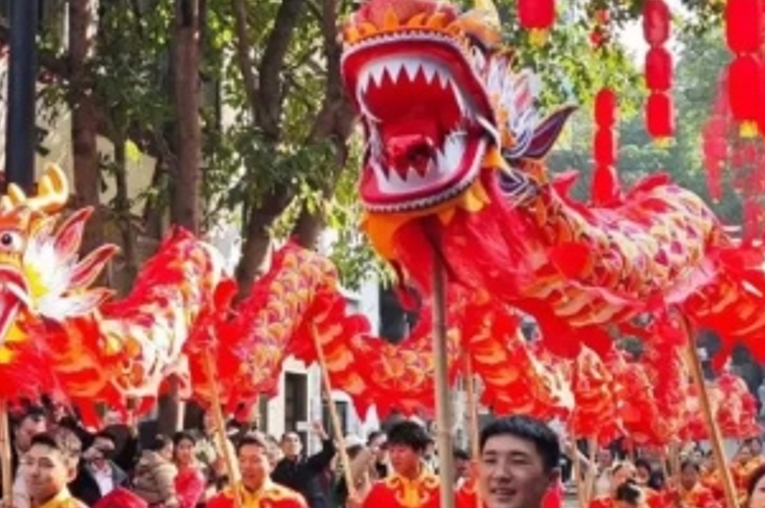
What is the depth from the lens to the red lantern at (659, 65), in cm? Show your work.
Opposite edges: (659, 46), (658, 90)
Real size parallel to the image plane ≈ 35.3 cm
Apparent size = √((659 - 658)² + (90 - 46)²) = 44 px
Focal length ≈ 1530 px
Distance from the camera = focal length × real size / apparent size = 1530 × 35.3 / 44 = 1227.5 cm
